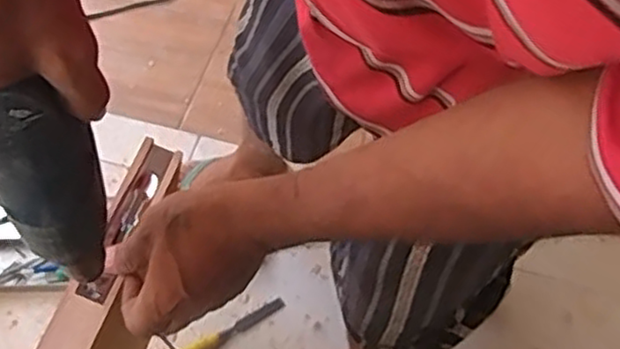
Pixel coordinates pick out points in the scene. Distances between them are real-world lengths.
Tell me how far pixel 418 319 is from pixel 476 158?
0.33 metres

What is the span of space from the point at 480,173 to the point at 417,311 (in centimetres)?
32.0

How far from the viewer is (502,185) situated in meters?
0.36

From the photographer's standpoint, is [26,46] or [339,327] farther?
[339,327]

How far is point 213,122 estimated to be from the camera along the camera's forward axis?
58.83 inches

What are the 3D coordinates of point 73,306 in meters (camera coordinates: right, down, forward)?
(-0.177, 0.098, 0.499)

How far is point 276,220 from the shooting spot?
43.7 cm

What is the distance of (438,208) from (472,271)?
25.4 cm

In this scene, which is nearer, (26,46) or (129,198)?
(26,46)

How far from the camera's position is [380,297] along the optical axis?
66.3 cm

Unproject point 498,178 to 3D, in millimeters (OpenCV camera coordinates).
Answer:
(90, 0, 358)

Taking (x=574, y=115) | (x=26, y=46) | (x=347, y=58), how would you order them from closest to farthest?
(x=26, y=46), (x=574, y=115), (x=347, y=58)

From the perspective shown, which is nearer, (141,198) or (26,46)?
(26,46)

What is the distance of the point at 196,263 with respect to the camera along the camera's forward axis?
0.47 metres

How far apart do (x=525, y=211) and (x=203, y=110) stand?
48.24 inches

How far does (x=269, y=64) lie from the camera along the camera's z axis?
0.77 metres

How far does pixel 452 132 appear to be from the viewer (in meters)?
0.38

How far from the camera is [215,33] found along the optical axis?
5.432ft

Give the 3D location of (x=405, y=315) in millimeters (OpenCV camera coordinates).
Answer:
(82, 126, 665)

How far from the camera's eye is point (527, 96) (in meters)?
0.36

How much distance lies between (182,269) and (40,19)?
0.746 ft

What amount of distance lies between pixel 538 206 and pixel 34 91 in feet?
0.81

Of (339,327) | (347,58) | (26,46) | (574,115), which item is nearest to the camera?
(26,46)
